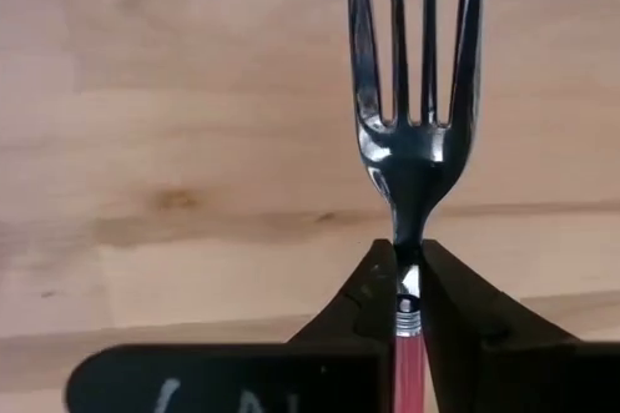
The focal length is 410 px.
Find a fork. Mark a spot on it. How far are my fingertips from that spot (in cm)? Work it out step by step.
Where the fingertips would meet: at (401, 263), depth: about 11.0 cm
Fork: at (414, 152), depth: about 10.3 cm
Forward = object depth - fingertip depth = 10.3 - 11.0 = -0.7 cm
Right of the fingertips: about 0.3 cm
Down from the fingertips: about -2.9 cm
Total distance = sqrt(forward^2 + right^2 + down^2) = sqrt((-0.7)^2 + 0.3^2 + (-2.9)^2) = 3.0 cm
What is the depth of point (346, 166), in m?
0.16
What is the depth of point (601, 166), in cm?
18.7
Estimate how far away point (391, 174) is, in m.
0.10
